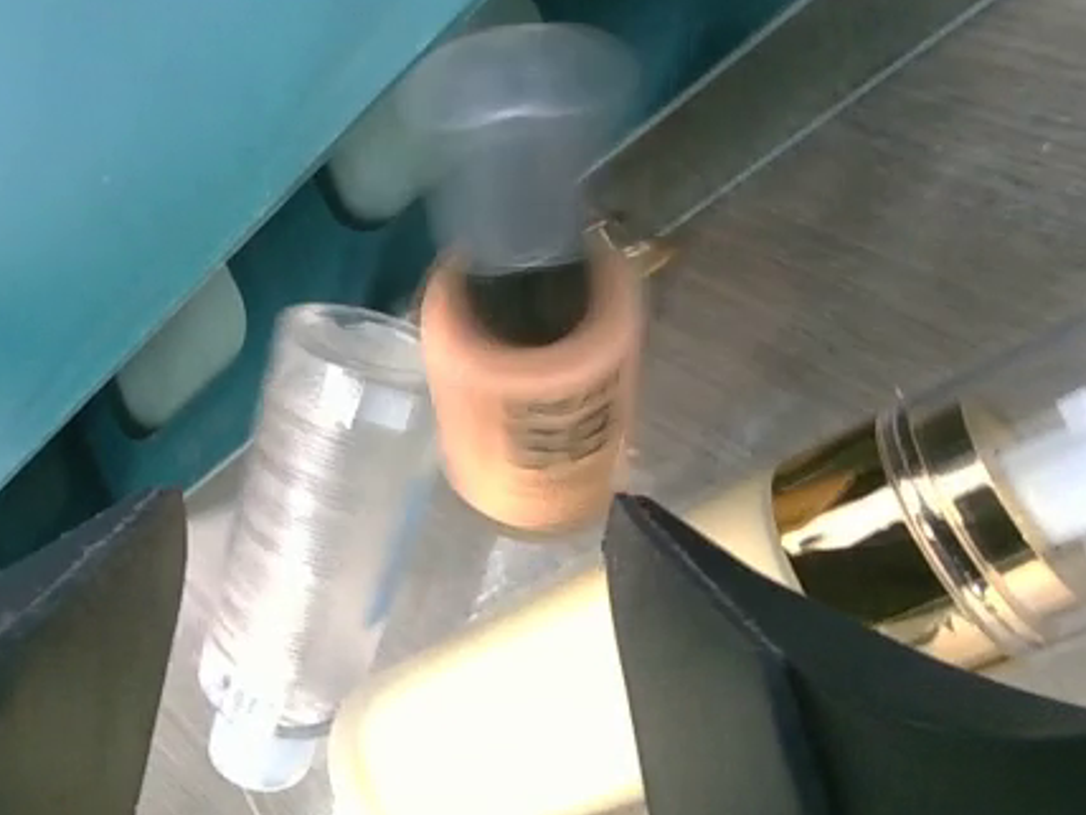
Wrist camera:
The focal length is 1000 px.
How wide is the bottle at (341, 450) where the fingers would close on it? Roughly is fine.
4 cm
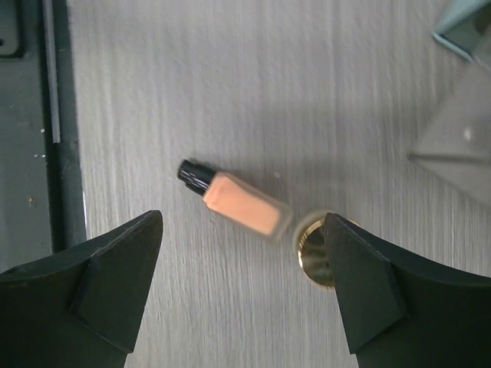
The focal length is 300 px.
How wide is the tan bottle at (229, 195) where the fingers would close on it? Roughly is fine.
3 cm
